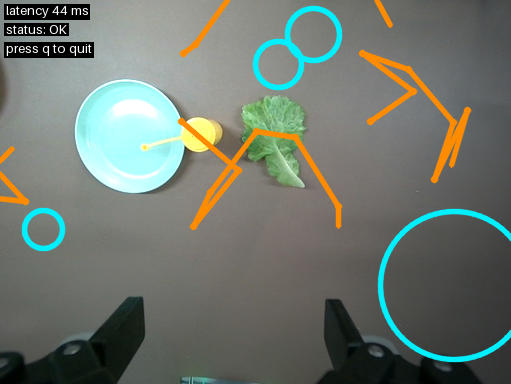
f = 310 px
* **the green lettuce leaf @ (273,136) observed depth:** 21.4 inches.
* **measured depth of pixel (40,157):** 23.0 inches.
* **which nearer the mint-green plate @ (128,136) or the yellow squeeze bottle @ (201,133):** The yellow squeeze bottle.
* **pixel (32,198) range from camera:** 23.7 inches.
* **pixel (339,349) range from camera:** 4.8 inches.
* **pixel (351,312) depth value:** 24.7 inches.
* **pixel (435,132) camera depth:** 21.9 inches.
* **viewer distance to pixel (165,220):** 23.7 inches.
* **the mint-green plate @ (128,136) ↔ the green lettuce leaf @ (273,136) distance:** 10.5 inches.
